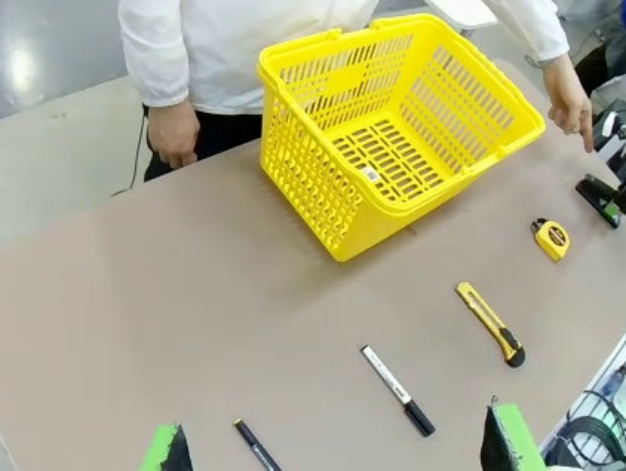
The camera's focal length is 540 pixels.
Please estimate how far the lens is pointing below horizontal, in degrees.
54

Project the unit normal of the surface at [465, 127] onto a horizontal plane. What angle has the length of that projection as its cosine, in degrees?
7

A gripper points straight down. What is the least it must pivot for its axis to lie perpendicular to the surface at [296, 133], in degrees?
77

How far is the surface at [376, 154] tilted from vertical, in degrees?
89

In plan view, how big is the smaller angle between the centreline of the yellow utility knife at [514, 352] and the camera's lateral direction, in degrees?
55

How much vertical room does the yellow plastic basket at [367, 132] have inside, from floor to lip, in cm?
18.2

